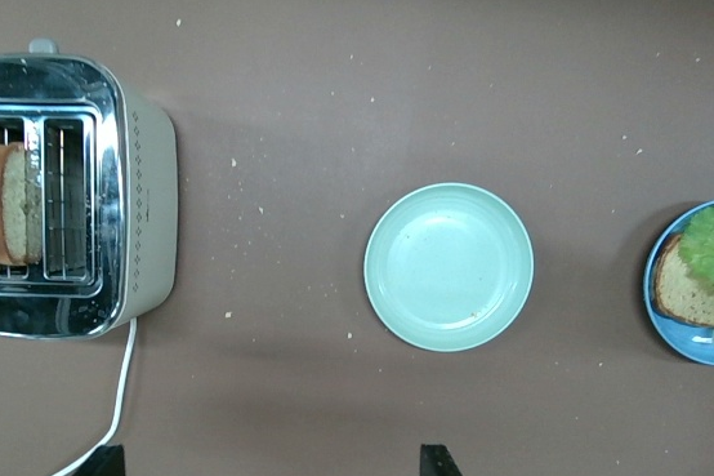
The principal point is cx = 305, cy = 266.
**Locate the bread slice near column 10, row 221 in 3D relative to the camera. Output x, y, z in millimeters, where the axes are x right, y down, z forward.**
(-240, -36, 403)

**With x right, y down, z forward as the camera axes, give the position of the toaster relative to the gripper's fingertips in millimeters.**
(-165, -165, 258)

